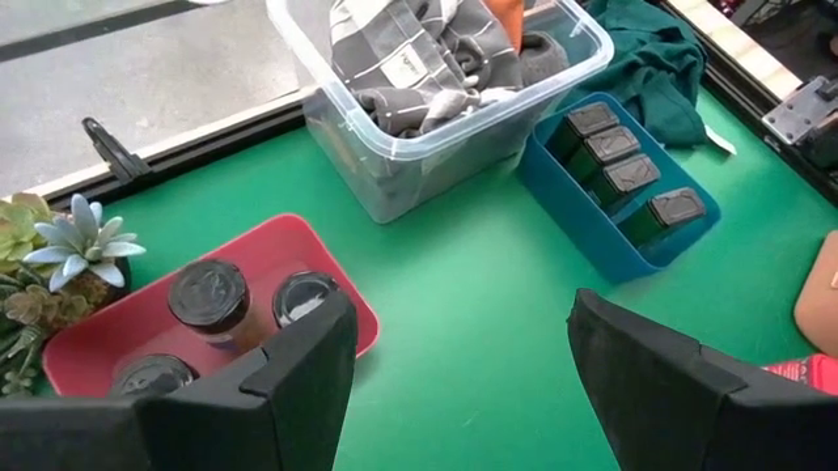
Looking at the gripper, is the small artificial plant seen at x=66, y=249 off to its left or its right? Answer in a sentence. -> Relative to the gripper, the small artificial plant seen at x=66, y=249 is on the left.
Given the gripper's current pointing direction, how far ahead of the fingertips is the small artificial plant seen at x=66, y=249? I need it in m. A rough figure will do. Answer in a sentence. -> In the gripper's forward direction, the gap from the tips to the small artificial plant seen at x=66, y=249 measures 0.15 m.
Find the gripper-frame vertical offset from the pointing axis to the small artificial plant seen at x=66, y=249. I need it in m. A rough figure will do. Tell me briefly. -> It's 0.04 m down.
